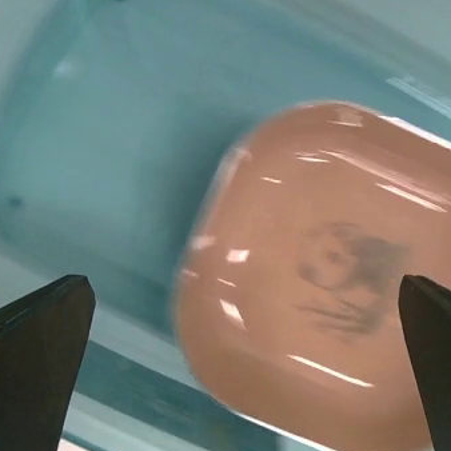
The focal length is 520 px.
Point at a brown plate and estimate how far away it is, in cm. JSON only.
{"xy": [338, 199], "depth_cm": 24.3}
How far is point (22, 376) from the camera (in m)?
0.11
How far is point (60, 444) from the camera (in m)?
0.29
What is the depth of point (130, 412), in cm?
22.1
